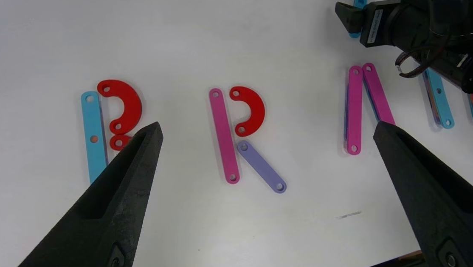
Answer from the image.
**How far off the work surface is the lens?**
It's 363 mm up.

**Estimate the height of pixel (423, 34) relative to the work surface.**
Its height is 126 mm.

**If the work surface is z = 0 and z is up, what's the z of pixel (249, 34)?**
Its height is 0 mm.

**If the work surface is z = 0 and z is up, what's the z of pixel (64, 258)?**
Its height is 289 mm.

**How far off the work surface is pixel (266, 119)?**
It's 0 mm up.

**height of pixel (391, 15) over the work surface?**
Its height is 98 mm.

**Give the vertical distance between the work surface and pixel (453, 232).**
It's 293 mm up.

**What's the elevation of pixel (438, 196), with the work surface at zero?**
It's 289 mm up.

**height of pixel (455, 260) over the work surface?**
It's 293 mm up.

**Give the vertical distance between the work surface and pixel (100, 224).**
Its height is 282 mm.

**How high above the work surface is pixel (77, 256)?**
It's 289 mm up.

